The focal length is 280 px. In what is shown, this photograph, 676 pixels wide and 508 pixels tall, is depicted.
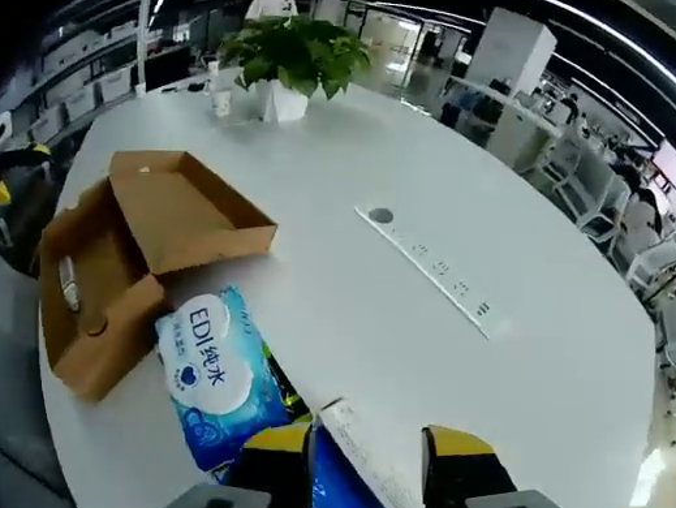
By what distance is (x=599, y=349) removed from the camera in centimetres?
30.8

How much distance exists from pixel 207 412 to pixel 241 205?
0.267m

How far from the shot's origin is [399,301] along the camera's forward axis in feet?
1.078

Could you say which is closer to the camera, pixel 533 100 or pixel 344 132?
pixel 344 132

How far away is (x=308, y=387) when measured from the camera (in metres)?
0.245

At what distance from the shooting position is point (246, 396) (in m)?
0.176

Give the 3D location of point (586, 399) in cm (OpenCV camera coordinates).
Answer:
(37.7, 20.4, 24.4)

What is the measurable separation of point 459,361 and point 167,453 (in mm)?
338

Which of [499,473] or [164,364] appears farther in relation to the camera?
[164,364]

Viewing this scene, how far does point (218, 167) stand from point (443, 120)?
381.9 cm

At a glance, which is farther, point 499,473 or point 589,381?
point 589,381

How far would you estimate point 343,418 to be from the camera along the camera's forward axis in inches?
6.93

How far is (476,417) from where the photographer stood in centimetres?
23.3

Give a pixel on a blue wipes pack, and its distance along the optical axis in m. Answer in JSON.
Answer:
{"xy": [219, 373], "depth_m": 0.183}

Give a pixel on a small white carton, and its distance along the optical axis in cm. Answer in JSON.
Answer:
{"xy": [367, 465], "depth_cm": 15.2}

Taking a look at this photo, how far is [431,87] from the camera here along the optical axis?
4.652 metres

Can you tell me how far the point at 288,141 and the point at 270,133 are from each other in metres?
0.068

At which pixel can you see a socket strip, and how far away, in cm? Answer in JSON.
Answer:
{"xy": [440, 271], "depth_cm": 37.2}

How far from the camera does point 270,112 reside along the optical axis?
0.641 meters

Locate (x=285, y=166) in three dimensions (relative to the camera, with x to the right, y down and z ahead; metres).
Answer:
(-0.102, -0.171, 0.508)
